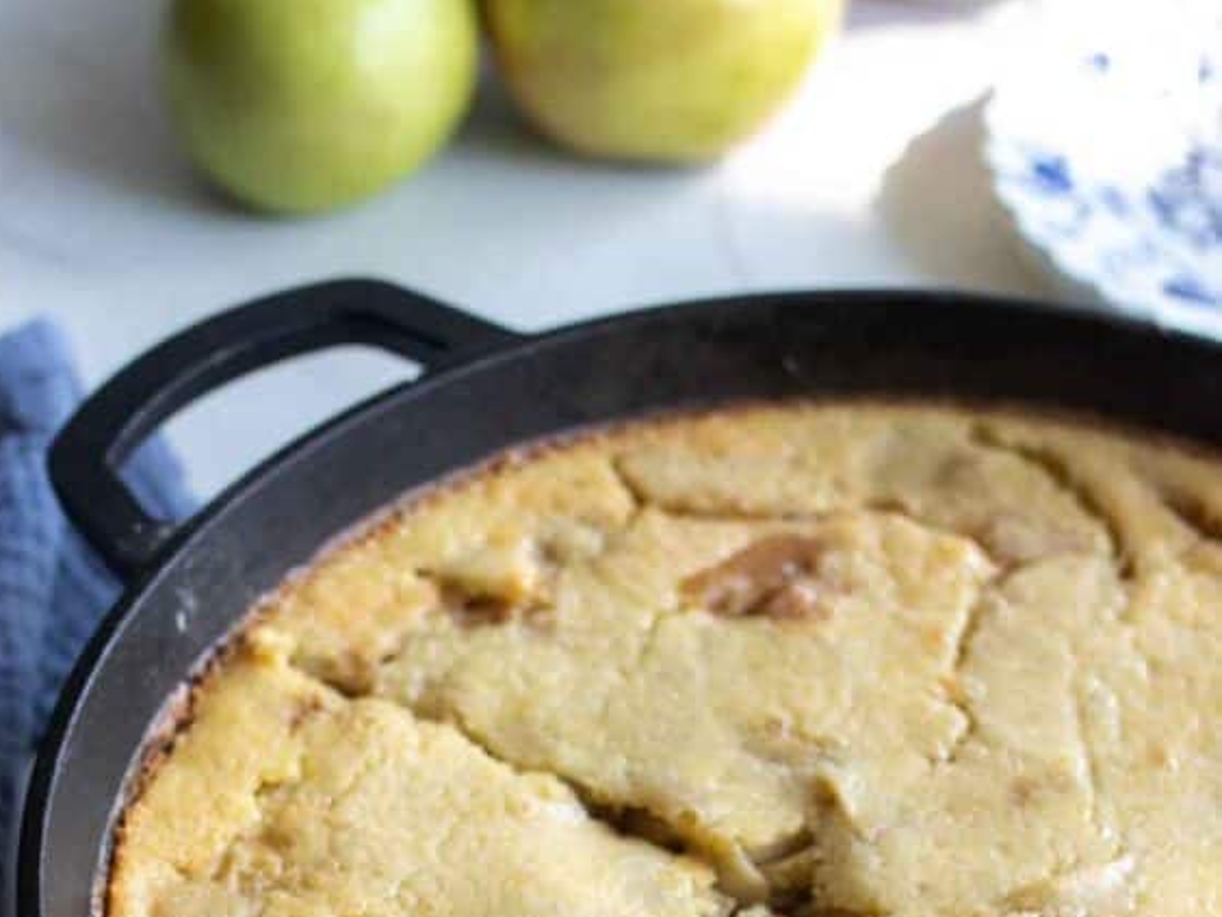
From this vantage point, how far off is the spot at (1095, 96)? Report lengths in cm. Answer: 95.3
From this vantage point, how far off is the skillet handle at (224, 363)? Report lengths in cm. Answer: 79.8
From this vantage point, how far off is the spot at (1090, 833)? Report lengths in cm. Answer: 74.9
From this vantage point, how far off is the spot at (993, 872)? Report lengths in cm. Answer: 74.3
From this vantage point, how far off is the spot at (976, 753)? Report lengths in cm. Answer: 76.6
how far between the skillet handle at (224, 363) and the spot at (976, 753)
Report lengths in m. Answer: 0.173
